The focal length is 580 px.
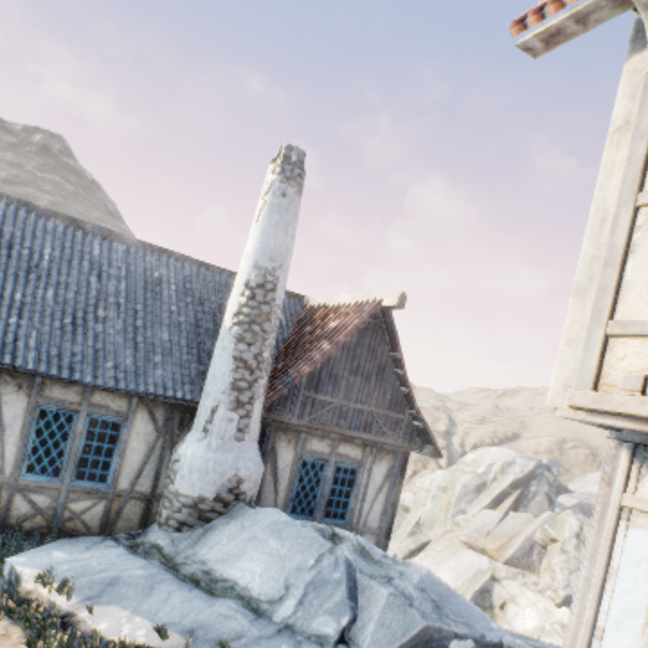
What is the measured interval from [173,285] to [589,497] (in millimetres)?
33483

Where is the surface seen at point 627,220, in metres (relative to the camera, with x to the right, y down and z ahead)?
(2.05, -0.68, 4.29)

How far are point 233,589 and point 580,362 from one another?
622 centimetres

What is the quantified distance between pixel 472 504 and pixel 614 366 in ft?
121

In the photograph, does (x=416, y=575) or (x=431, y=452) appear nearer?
(x=416, y=575)

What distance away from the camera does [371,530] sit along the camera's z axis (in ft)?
41.6

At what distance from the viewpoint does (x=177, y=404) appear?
424 inches

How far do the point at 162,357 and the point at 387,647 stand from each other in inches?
253

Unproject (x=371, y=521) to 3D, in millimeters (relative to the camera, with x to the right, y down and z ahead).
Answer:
(1012, 4471, 12705)

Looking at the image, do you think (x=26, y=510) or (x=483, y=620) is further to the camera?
(x=26, y=510)

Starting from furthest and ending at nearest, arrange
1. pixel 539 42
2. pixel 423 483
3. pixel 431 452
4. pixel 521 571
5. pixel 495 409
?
pixel 495 409 → pixel 423 483 → pixel 521 571 → pixel 431 452 → pixel 539 42

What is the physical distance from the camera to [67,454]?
9.67 meters

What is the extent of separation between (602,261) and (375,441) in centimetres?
888

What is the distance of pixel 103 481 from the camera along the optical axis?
10.0 metres

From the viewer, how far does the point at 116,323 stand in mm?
10711

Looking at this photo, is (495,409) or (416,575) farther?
(495,409)

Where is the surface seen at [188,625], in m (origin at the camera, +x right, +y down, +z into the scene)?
(-1.80, 3.99, 7.08)

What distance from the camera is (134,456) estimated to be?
1034 cm

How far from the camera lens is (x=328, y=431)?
1176 centimetres

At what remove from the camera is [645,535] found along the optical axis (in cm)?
413

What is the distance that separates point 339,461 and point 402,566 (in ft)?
12.1

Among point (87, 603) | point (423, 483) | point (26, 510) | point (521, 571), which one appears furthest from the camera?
point (423, 483)

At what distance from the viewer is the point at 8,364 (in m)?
8.73
